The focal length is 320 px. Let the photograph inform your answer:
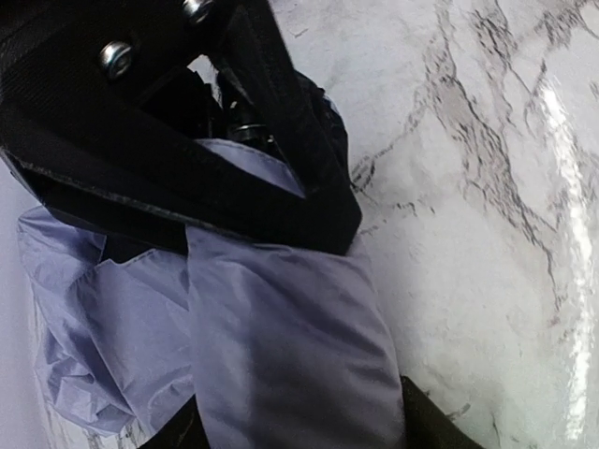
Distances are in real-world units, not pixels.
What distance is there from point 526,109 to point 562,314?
0.066 m

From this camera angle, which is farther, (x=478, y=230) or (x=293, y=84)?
(x=478, y=230)

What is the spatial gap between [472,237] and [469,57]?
6.6 cm

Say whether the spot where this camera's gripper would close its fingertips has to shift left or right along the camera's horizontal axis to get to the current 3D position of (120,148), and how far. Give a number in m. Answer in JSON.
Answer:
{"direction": "left", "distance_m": 0.029}

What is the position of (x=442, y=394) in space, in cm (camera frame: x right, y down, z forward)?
(4.4, 5.3, 8.7)

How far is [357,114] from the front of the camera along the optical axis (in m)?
0.115

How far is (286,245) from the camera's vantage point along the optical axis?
7.1 centimetres

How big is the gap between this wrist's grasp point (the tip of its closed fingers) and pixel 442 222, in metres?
0.070

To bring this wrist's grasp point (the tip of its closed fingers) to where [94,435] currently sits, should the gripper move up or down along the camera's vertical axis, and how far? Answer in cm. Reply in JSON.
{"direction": "down", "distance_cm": 15.1}

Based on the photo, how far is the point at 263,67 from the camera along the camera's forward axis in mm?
63

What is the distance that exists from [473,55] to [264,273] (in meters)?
0.105

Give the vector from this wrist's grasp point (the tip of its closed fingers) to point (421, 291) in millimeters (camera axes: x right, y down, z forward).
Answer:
(36, -34, 3)

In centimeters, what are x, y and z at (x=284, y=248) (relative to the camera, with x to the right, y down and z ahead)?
(-0.5, 0.4, 7.1)

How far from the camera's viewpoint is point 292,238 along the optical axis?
7.0 centimetres

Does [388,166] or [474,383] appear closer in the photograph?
[474,383]

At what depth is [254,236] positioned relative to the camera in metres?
0.067

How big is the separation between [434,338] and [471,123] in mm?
72

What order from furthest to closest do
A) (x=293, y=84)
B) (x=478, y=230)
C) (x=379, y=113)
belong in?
(x=379, y=113)
(x=478, y=230)
(x=293, y=84)

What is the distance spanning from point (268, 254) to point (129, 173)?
0.117 ft

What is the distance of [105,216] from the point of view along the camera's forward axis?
0.249 ft

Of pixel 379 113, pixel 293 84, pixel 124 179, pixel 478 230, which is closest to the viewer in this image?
pixel 124 179

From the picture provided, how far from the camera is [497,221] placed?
0.086 metres

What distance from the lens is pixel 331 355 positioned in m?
0.073

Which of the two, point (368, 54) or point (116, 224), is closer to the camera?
point (116, 224)

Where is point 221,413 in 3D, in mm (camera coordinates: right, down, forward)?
(-19, 41, 61)

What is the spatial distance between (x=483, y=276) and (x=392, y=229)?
34 millimetres

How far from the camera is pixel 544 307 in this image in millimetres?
75
